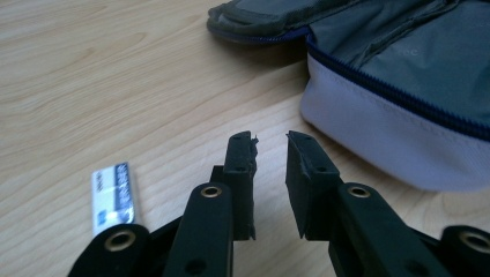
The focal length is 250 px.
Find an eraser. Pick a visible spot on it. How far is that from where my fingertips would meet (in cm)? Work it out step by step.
Where the fingertips would meet: pixel (266, 155), depth ≈ 11.4 cm
Eraser: pixel (112, 192), depth ≈ 11.6 cm
Forward = object depth - fingertip depth = 11.6 - 11.4 = 0.2 cm
Right of the fingertips ≈ -7.1 cm
Down from the fingertips ≈ 1.7 cm
Distance = √(forward² + right² + down²) = √(0.2² + (-7.1)² + 1.7²) = 7.3 cm
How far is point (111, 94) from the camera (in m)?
0.17
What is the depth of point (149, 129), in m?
0.15
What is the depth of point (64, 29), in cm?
21.2
